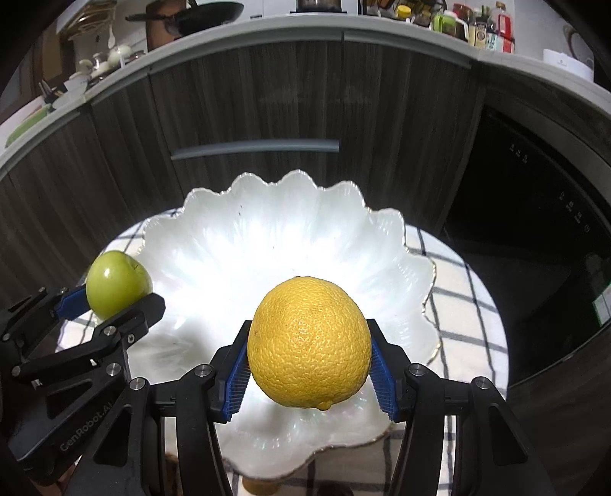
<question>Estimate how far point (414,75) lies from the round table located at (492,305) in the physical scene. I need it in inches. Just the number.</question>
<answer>23.2</answer>
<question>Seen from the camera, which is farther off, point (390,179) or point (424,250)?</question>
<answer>point (390,179)</answer>
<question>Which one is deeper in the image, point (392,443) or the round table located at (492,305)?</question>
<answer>round table located at (492,305)</answer>
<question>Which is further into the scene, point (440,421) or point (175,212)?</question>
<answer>point (175,212)</answer>
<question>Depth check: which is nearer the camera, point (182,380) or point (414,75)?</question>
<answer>point (182,380)</answer>
